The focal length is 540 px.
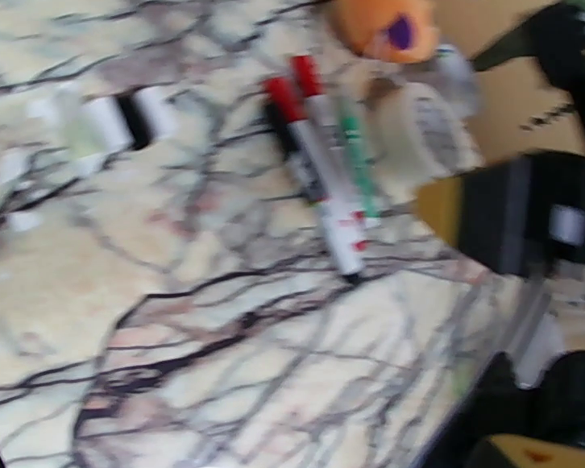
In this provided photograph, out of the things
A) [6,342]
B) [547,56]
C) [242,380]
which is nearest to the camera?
[6,342]

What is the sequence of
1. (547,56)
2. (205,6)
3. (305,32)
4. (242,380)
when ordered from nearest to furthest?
(547,56), (242,380), (205,6), (305,32)

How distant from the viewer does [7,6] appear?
268 millimetres

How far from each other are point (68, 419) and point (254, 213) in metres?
0.182

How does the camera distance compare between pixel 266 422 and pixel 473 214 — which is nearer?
pixel 473 214

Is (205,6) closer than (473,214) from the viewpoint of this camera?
No

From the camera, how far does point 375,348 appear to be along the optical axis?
1.318ft

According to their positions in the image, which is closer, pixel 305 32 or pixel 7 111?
pixel 7 111

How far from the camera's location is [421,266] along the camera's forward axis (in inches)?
18.86

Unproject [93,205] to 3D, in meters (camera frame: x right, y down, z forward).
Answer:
(-0.107, -0.015, 0.277)

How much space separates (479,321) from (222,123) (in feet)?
1.108

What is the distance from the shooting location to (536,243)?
241 mm

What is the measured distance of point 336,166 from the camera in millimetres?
412

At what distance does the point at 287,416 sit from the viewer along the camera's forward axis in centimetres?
32.5

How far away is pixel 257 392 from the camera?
1.033 ft

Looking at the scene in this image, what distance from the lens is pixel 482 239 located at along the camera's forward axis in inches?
9.93

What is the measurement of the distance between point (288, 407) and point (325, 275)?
0.102 metres

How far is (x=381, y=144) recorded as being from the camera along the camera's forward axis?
0.489 m

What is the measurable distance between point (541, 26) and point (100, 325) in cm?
27.7

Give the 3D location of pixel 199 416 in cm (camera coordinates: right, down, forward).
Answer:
(-5.0, 10.2, 28.3)

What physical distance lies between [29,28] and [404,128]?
0.325m

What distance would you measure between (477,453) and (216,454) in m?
0.219

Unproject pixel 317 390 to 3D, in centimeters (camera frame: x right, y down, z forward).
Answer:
(1.8, 10.4, 34.9)
